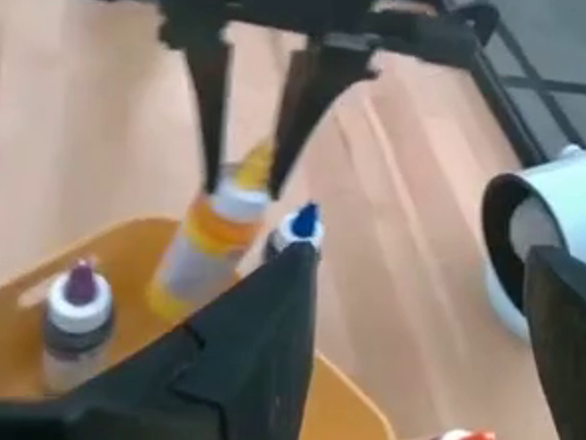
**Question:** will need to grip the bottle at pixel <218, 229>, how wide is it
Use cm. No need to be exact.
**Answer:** Maybe 3 cm.

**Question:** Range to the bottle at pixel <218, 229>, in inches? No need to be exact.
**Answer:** 12 in from the camera.

